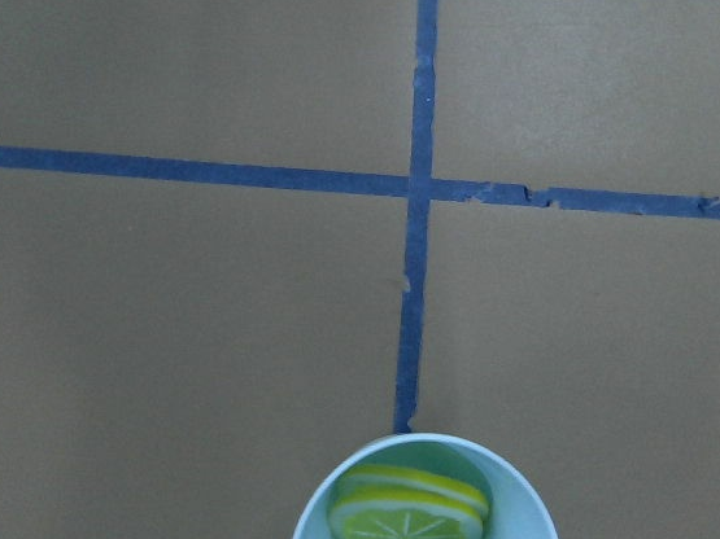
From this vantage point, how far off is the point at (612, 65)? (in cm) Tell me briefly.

The point at (612, 65) sits about 27.6cm away.

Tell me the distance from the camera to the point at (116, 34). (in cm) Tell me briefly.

The point at (116, 34) sits about 27.9cm away.

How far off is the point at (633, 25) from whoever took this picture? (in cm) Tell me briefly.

Looks like 27.9cm.

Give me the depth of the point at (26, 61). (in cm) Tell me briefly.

The depth is 27.7cm.

